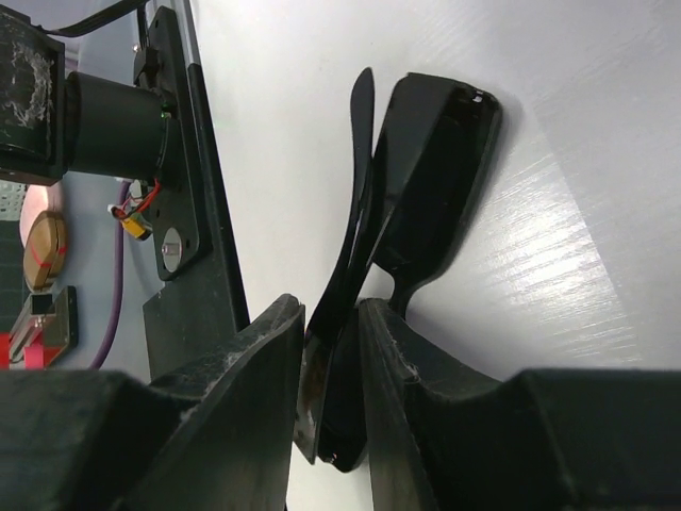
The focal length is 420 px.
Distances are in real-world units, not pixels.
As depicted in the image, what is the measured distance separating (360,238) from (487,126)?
53 millimetres

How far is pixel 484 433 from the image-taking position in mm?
36

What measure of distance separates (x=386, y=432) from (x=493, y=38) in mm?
119

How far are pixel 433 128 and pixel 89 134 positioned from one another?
218mm

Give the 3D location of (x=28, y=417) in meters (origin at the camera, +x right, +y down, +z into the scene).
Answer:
(-0.023, 0.012, 0.031)

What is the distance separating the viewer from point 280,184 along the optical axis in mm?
208

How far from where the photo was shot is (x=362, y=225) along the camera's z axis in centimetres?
14.3

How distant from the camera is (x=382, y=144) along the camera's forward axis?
0.473 ft

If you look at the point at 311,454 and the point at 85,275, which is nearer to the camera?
the point at 311,454

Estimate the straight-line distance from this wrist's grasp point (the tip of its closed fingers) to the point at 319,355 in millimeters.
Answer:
19

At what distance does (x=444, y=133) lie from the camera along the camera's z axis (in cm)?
12.9

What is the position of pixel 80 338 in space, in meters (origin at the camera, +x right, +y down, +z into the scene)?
(-0.307, 0.102, 0.494)

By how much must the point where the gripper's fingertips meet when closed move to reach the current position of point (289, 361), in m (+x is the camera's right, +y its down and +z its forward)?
(-0.010, 0.010, -0.038)

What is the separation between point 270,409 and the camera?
0.08 m

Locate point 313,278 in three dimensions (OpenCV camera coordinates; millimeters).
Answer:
(-11, 12, 188)

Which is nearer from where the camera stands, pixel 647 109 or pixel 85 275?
pixel 647 109

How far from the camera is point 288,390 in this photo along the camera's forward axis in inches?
4.30

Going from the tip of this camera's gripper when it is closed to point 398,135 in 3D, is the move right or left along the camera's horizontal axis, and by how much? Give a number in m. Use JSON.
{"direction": "right", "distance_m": 0.023}

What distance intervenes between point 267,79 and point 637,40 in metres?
0.17

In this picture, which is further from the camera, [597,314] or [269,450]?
[597,314]

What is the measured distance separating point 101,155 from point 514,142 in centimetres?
24.5

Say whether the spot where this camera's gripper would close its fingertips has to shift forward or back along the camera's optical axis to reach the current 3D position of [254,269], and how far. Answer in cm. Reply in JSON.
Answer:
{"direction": "forward", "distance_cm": 7.3}

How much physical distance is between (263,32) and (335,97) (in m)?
0.08

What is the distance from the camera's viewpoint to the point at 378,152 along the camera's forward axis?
0.478 feet

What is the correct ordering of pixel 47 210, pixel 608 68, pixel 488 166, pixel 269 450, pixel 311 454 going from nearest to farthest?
1. pixel 269 450
2. pixel 608 68
3. pixel 488 166
4. pixel 311 454
5. pixel 47 210

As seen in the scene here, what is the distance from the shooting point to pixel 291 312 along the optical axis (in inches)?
4.84

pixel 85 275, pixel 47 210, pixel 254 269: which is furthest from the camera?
pixel 47 210
